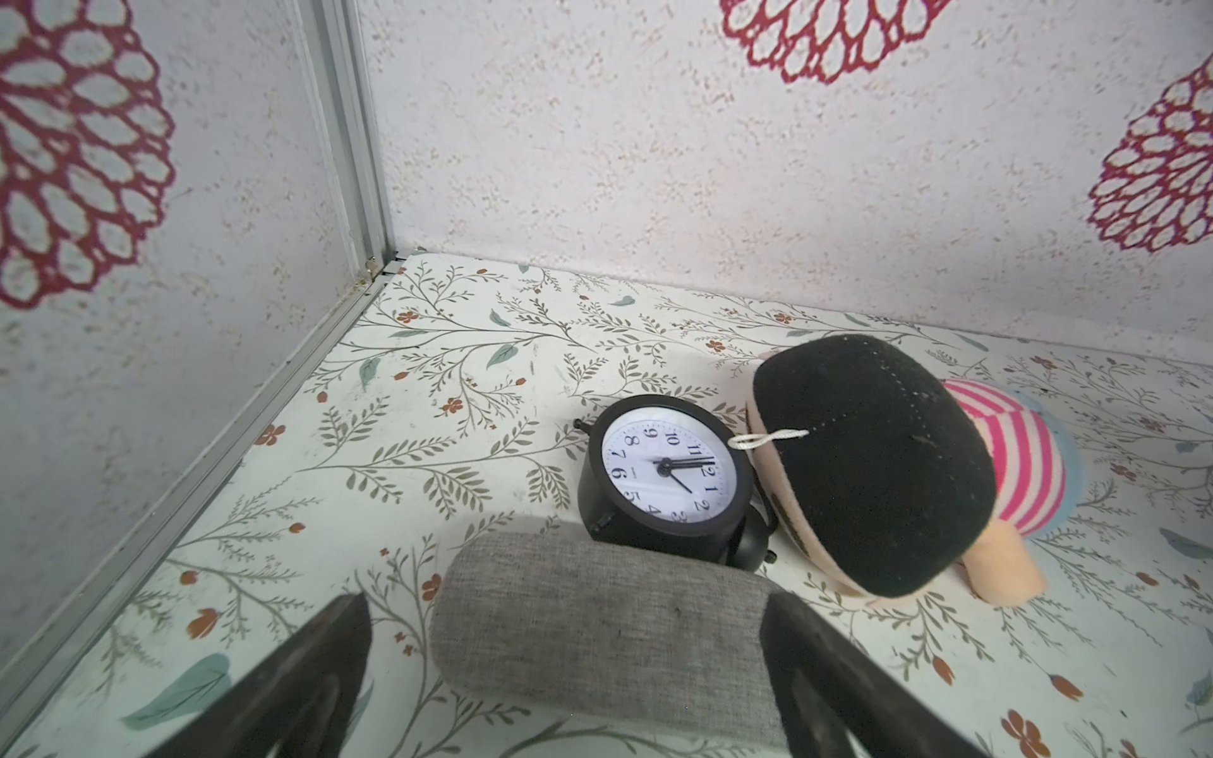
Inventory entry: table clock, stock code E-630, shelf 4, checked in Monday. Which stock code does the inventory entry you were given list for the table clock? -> E-630
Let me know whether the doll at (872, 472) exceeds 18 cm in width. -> No
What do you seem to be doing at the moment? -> I seem to be reaching to grasp the long grey object between my gripper's fingers.
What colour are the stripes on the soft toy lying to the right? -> The stripes are pink and white.
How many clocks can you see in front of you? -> Just one
